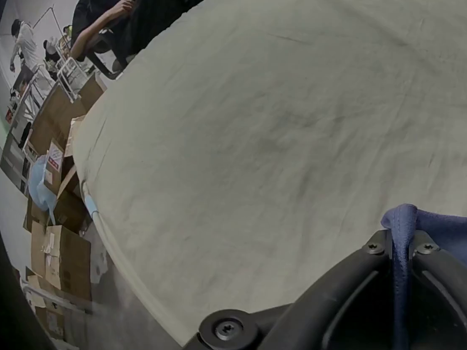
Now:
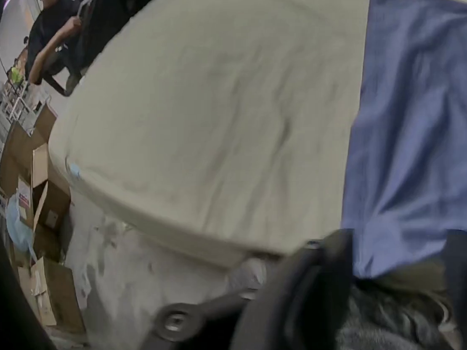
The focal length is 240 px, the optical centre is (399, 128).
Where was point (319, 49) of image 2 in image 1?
[435, 134]
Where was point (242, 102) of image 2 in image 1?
[313, 221]
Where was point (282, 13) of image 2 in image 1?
[373, 50]
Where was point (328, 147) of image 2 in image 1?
hidden
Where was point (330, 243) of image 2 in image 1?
on the gripper
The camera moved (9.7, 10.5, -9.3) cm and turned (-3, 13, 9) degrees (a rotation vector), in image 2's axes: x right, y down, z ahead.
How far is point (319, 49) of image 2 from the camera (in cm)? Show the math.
In image 1: (435, 134)
Lens distortion: too large to triangulate
Estimated depth ≈ 31.6 cm
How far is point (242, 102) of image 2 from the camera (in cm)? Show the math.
In image 1: (313, 221)
Lens distortion: too large to triangulate
Estimated depth ≈ 24.4 cm
